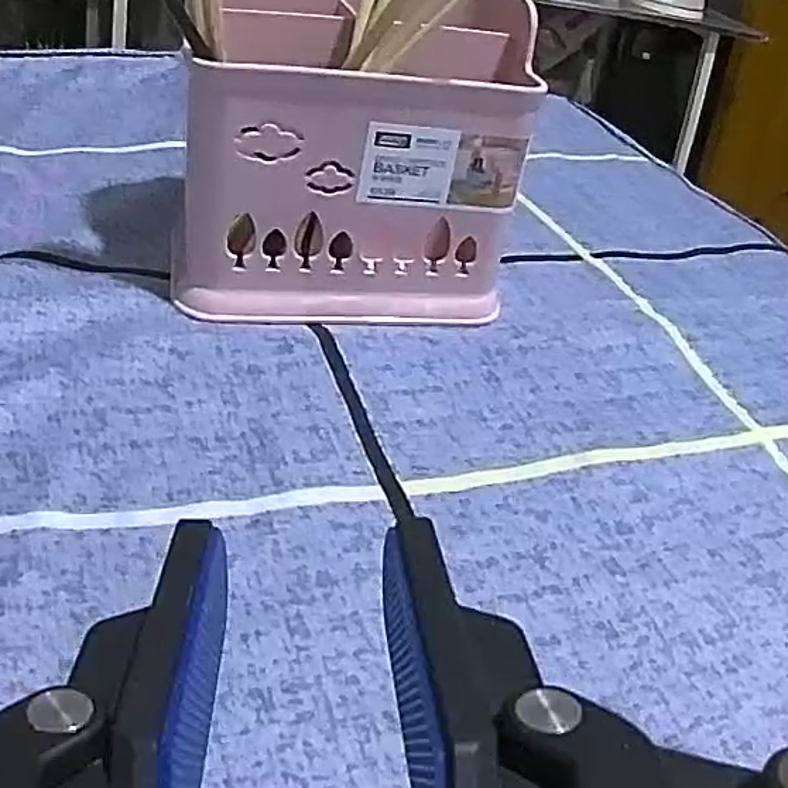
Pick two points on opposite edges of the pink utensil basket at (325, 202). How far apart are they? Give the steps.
Actual span ~ 13.8 cm
Edges: (186, 135), (522, 159)
Span in pixels = sqrt((522 - 186)**2 + (159 - 135)**2) = 337 px
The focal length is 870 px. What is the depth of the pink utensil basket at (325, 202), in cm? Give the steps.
Depth = focal length * actual span / span in pixels = 870 * 13.8 / 337 = 35.6 cm
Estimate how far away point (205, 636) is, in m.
0.10
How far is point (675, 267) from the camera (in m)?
0.46
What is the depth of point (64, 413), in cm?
29.7
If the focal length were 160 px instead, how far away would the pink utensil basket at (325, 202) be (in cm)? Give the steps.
Depth = focal length * actual span / span in pixels = 160 * 13.8 / 337 = 6.6 cm
